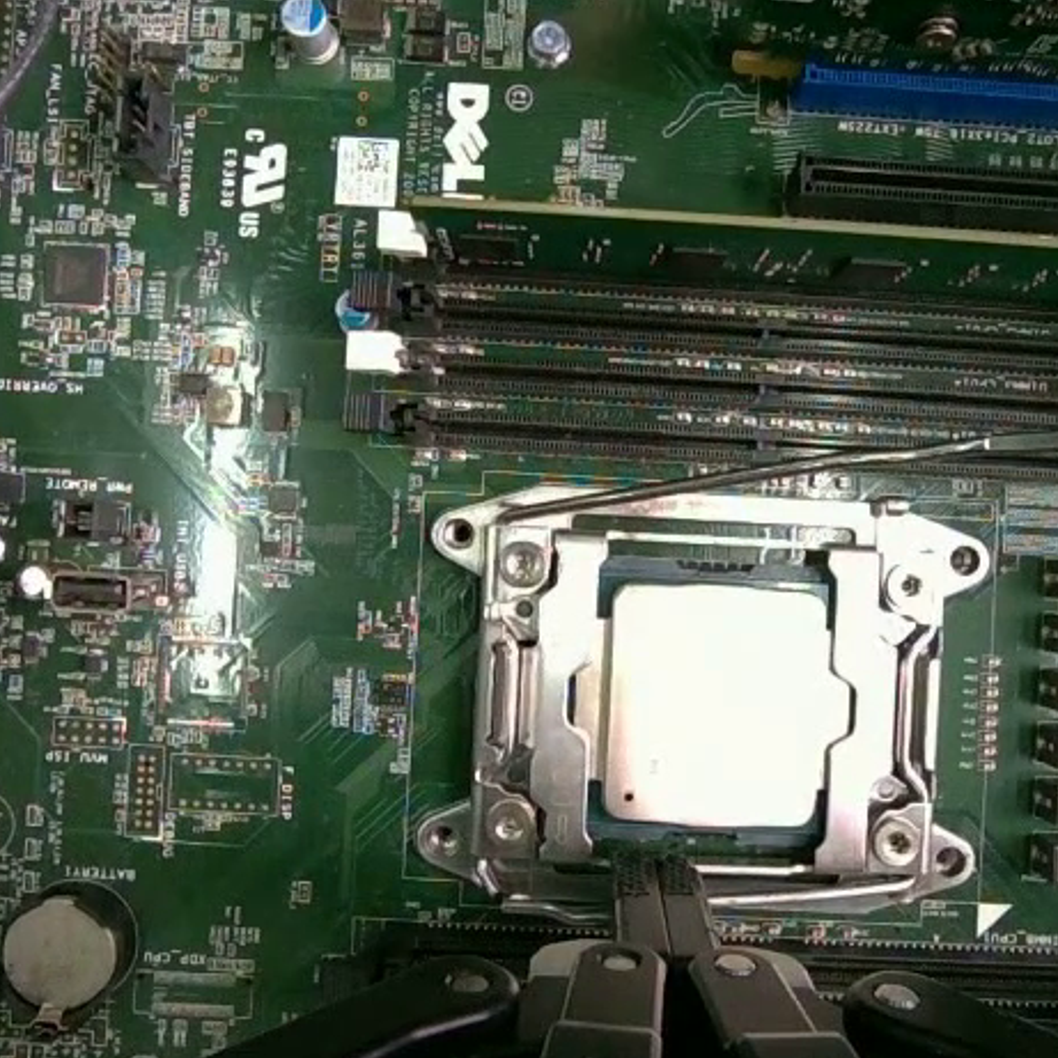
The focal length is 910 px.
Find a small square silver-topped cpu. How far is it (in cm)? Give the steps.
Pixel: (726, 696)
Opposite edges: (722, 826), (733, 585)
Size in the image = √((733 - 722)² + (826 - 585)²) = 241 px
True size ≈ 4.3 cm
Depth = focal length · true size / size in the image = 910 · 4.3 / 241 = 16.2 cm
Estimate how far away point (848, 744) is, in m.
0.162
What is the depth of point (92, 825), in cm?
16.7
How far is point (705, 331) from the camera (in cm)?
16.7
